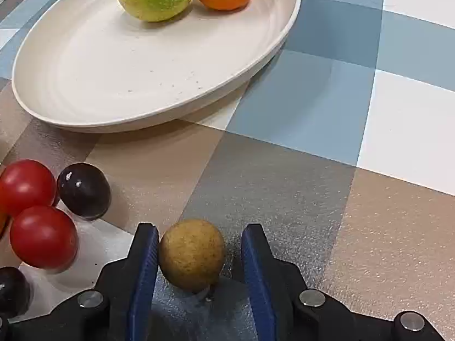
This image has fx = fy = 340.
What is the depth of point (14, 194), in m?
0.14
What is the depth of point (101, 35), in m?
0.24
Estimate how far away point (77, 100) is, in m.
0.20
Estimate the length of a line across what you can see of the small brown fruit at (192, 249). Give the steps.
Real span ~ 2.7 cm
Opposite edges: (184, 291), (199, 218)
Span in the image = sqrt((199 - 184)**2 + (291 - 218)**2) = 75 px
